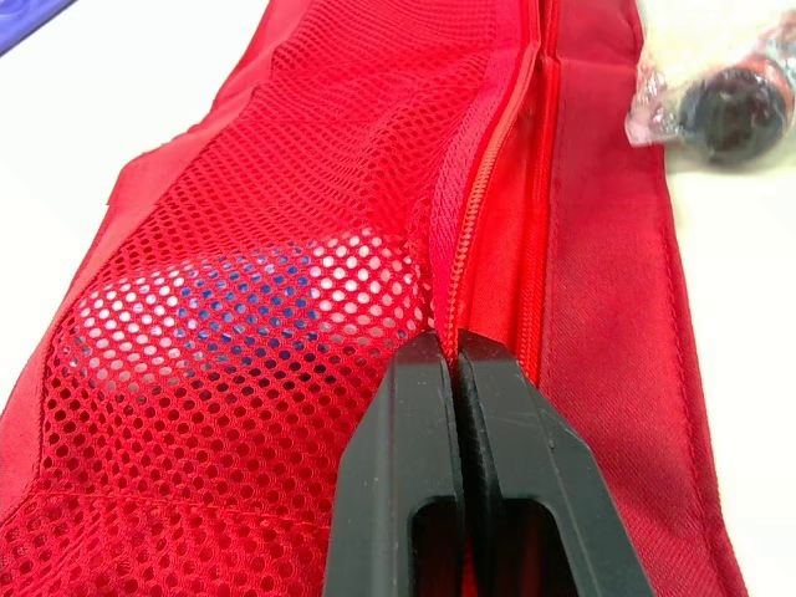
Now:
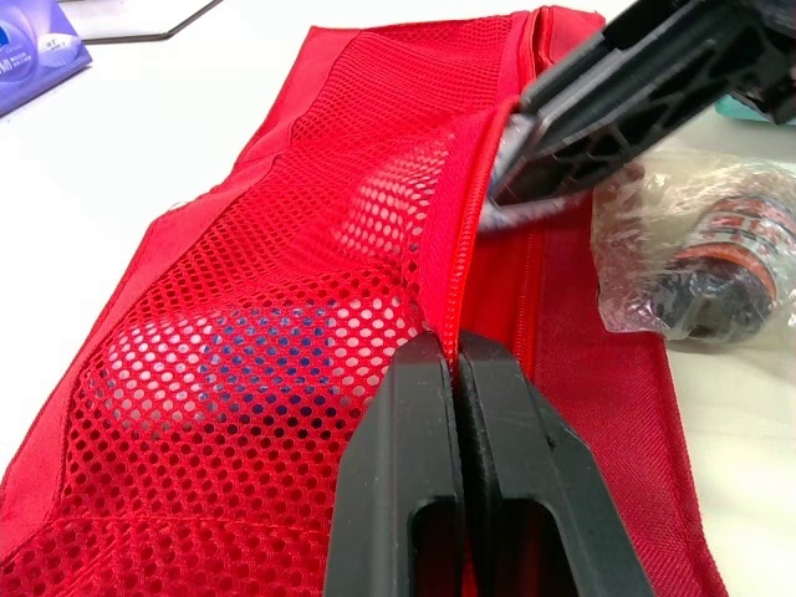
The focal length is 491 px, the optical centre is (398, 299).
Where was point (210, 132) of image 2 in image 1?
[241, 25]
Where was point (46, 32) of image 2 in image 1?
out of view
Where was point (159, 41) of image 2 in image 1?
out of view
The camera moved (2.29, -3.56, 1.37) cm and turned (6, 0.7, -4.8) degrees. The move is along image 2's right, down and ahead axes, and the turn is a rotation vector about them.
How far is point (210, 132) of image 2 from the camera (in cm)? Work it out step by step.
Same point in image 1: (241, 25)
Lens distortion: small
Without the rotation = (241, 25) rotated by (-6, -0.7, 4.8) degrees = (263, 76)
Disparity in y = 76 − 132 = -56 px
Pixels from centre = 76 − 299 = -223 px
Depth = (focal length × move down − pixels from centre × move ahead) ÷ disparity = (491 × (-3.56) − (-223) × 1.37) ÷ (-56) = (-1747.96 − (-305.51)) ÷ (-56) = -1442.45 ÷ (-56) = 25.8 cm
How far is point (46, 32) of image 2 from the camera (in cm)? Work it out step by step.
Same point in image 1: out of view, so can't triangulate
Depth ≈ 35.6 cm
